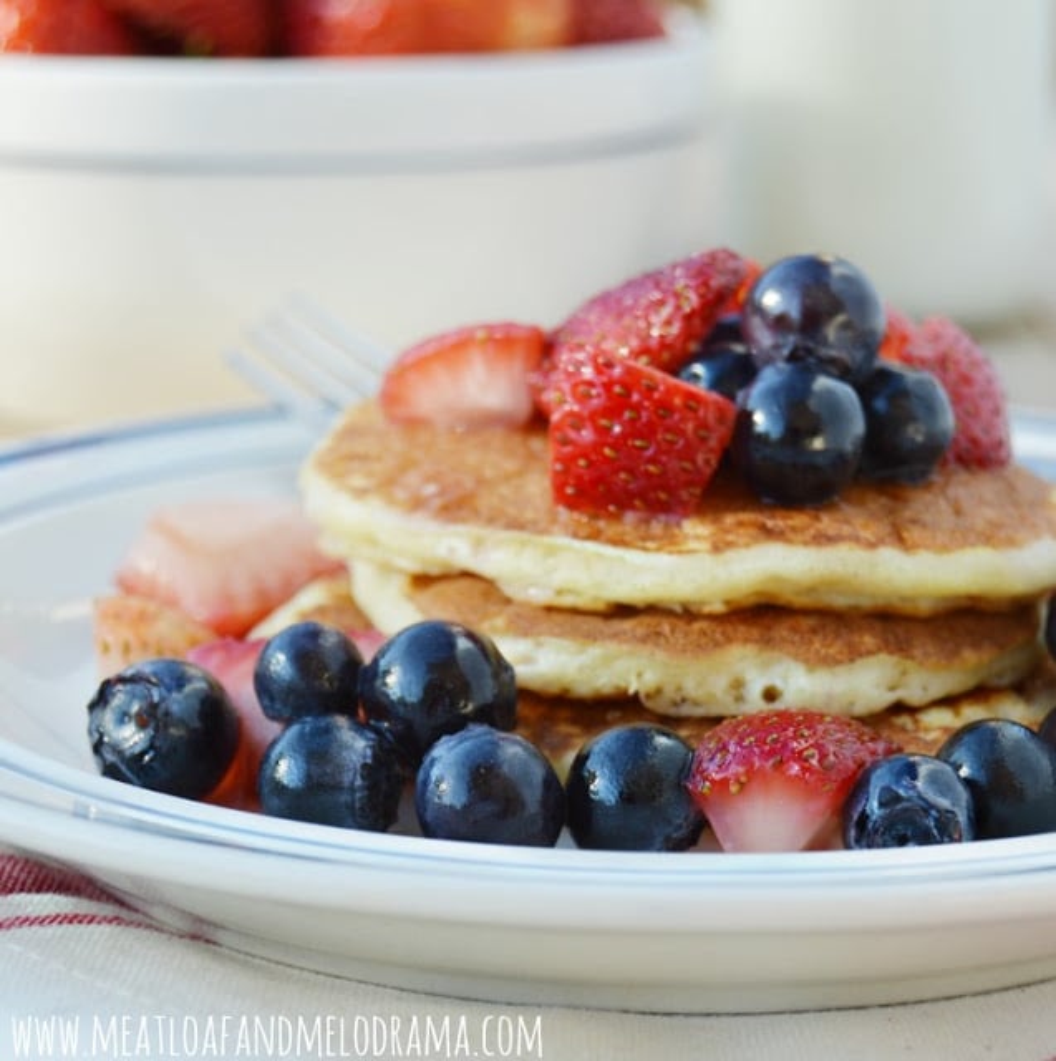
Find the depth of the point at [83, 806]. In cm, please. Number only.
27.2
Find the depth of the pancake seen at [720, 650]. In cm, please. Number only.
31.0
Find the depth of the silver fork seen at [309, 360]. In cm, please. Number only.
42.2
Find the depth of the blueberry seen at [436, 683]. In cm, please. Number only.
29.5
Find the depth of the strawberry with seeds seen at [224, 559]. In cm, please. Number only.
36.2
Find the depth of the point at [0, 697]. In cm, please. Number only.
32.5
